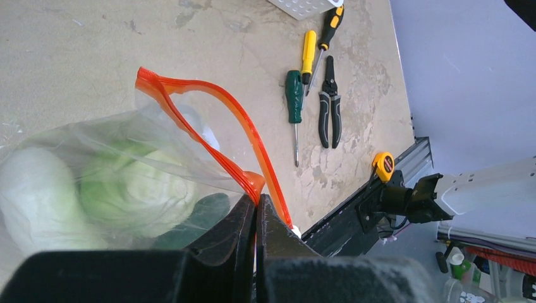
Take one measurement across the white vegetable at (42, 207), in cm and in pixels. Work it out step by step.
True size ~ 6.7 cm
Opposite edges: (5, 226), (76, 192)
Size in pixels = sqrt((76 - 5)**2 + (226 - 192)**2) = 79 px
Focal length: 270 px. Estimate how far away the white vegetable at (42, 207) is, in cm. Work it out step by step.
Depth = focal length * true size / size in pixels = 270 * 6.7 / 79 = 22.9 cm
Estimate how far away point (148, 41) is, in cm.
32.2
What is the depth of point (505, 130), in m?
0.651
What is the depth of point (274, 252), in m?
0.073
